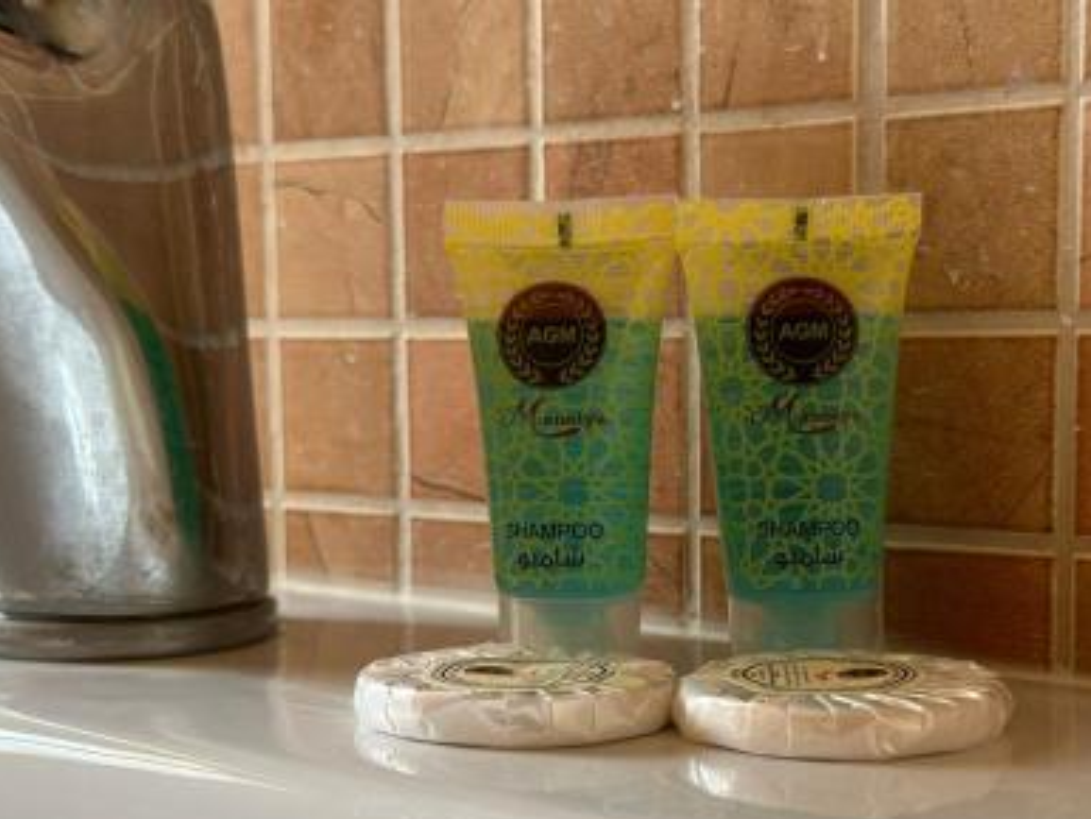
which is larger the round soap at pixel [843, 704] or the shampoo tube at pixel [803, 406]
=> shampoo tube
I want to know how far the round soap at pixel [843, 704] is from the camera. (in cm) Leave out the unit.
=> 40.6
